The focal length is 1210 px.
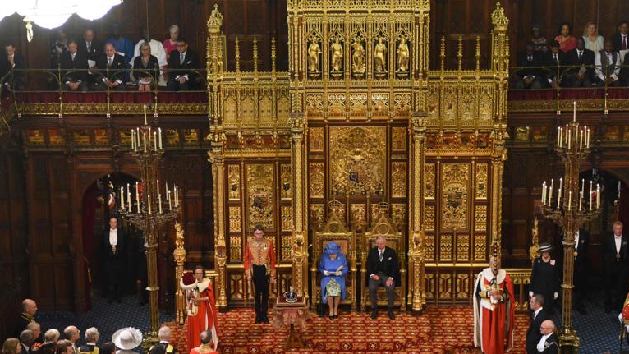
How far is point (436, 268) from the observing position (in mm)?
20436

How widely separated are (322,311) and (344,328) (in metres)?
0.68

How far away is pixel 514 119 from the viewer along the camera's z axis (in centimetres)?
2051

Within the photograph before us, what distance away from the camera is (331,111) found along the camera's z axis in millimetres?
19495

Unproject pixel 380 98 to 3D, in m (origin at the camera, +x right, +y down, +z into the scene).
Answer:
(1.07, -1.27, 19.41)

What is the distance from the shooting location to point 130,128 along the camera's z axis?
20.8 metres

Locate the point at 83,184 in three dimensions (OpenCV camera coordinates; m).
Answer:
(-4.03, 0.13, 21.19)

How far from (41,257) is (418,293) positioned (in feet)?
22.0

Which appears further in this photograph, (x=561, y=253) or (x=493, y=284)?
(x=561, y=253)

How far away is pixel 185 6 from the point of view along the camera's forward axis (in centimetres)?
2225

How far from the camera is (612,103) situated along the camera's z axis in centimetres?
2041

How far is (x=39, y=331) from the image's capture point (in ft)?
54.3

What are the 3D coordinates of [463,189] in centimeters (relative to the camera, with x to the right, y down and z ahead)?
(250, 21, 2016)

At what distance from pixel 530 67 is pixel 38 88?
8827mm

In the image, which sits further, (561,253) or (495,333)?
(561,253)

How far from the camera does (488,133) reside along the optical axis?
19801 mm

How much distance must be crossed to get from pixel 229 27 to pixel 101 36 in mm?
2359

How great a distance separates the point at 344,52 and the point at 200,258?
4.90 meters

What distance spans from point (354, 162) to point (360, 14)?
253 centimetres

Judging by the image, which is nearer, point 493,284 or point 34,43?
point 493,284

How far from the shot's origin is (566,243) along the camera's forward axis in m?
16.9
